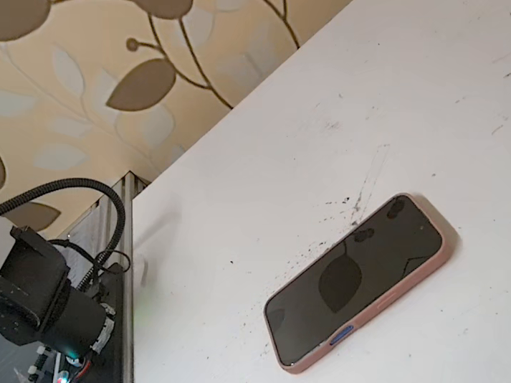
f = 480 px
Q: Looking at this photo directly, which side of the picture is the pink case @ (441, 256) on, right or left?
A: right
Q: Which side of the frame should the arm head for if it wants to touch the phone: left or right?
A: right
